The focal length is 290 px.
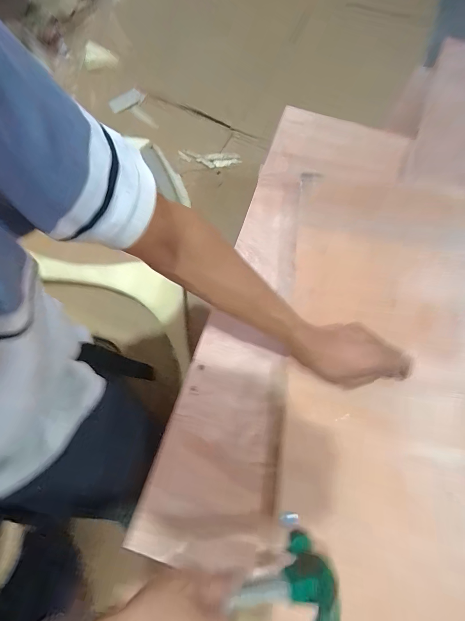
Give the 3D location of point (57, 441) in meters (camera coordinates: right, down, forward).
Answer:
(-0.228, 0.172, 0.384)

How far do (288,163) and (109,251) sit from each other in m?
0.442

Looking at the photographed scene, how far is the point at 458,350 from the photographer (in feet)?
1.458

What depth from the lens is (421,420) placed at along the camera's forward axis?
0.416m

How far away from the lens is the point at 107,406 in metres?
0.451

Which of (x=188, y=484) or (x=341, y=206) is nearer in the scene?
(x=188, y=484)

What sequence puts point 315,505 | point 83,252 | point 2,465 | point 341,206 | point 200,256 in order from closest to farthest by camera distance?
point 200,256
point 2,465
point 315,505
point 341,206
point 83,252

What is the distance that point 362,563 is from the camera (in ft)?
1.284

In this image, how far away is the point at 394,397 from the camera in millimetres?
427

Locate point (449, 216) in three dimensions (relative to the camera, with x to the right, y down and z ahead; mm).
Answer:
(351, -151, 474)

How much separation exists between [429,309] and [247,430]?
13.21 inches

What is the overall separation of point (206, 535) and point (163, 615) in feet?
0.533

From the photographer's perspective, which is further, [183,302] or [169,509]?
[183,302]

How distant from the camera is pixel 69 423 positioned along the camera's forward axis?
1.291 feet

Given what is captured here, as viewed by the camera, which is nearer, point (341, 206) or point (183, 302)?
point (341, 206)

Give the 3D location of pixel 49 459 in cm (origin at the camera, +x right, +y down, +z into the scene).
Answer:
(-23.7, 19.3, 38.0)

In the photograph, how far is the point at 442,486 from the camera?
39.7cm

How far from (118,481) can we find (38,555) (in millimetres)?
293

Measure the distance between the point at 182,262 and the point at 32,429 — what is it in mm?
273

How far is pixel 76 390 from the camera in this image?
1.295ft

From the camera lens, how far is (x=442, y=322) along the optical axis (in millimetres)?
451

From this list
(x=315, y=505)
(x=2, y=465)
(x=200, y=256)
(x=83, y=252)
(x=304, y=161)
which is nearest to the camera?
(x=200, y=256)

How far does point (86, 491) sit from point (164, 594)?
0.709 feet
